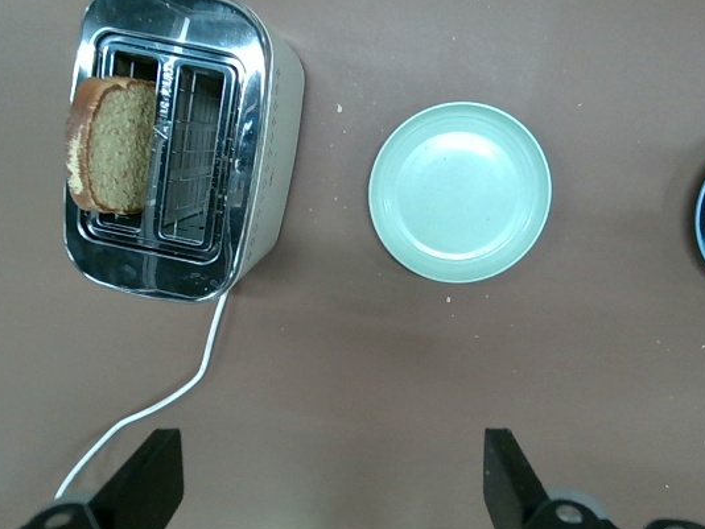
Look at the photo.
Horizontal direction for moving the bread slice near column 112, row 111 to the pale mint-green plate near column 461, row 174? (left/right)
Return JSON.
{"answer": "right"}
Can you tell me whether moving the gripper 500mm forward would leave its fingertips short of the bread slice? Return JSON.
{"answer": false}
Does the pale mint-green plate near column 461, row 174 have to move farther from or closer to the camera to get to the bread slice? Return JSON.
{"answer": "closer"}
